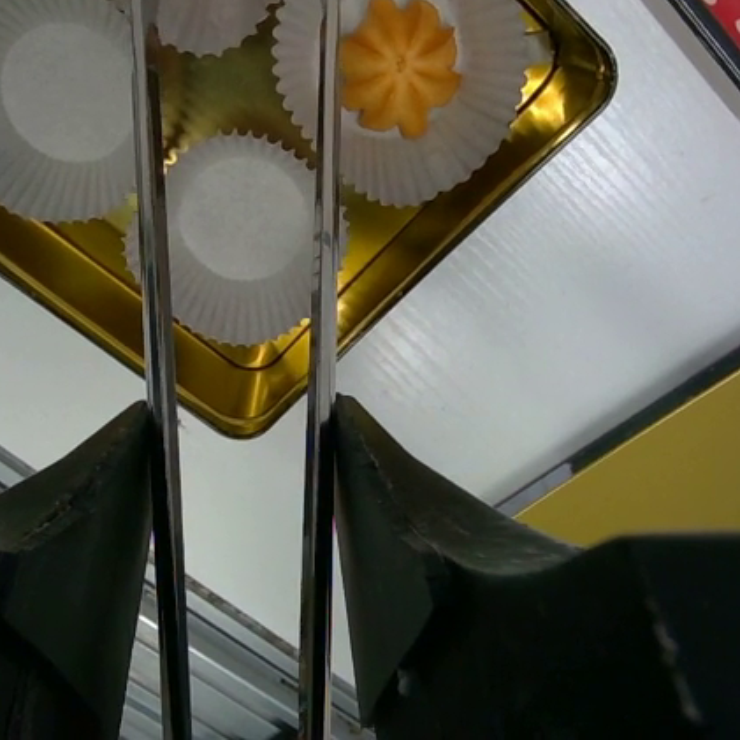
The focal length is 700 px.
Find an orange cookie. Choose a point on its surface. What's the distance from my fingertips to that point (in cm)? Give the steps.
Where the fingertips would meet: at (244, 413), depth ≈ 14.9 cm
Orange cookie: at (399, 55), depth ≈ 22.3 cm
Forward = object depth - fingertip depth = 22.3 - 14.9 = 7.4 cm
Right of the fingertips ≈ 4.7 cm
Down from the fingertips ≈ -10.6 cm
Distance = sqrt(forward^2 + right^2 + down^2) = sqrt(7.4^2 + 4.7^2 + (-10.6)^2) = 13.8 cm
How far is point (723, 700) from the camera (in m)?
0.029
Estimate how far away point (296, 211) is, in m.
0.249
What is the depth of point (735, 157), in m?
0.246
